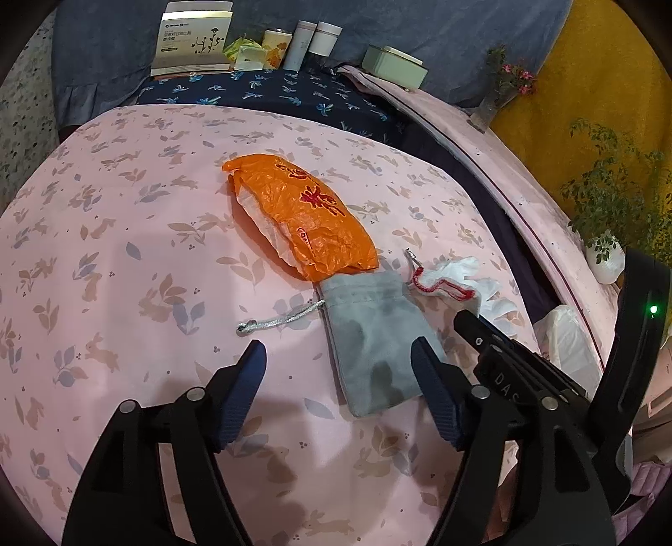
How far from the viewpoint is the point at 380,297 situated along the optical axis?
0.586 feet

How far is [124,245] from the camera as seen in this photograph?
0.141m

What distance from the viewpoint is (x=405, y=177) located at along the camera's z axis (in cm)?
33.3

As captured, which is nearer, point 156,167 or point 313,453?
point 313,453

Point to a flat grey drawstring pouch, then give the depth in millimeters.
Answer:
(373,331), 160 millimeters

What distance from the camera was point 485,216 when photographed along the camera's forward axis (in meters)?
0.574

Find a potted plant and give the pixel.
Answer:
(605, 256)

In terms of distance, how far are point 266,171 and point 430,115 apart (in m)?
0.547

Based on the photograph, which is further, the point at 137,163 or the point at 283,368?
the point at 137,163

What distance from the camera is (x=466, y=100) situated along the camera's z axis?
925mm

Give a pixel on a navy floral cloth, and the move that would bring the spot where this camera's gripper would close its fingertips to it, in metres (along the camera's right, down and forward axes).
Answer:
(269, 90), offset (-0.154, -0.450, 0.337)

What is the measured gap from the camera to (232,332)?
14.2 cm

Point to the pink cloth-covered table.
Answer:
(105,261)

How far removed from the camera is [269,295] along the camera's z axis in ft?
0.542

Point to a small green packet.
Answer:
(243, 52)

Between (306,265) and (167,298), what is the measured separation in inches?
3.68

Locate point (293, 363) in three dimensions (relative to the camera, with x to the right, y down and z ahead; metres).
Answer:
(-0.026, 0.054, 0.145)

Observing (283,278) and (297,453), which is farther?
(283,278)

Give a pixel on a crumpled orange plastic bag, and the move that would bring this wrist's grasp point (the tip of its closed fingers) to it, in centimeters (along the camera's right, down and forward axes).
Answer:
(303,222), offset (-2.2, -6.9, 4.0)

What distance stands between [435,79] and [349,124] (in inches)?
25.42

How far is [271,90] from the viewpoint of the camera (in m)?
0.472

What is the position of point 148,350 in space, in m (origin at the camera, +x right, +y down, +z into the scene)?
(-0.109, 0.045, 0.115)

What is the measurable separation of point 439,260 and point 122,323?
27.6cm
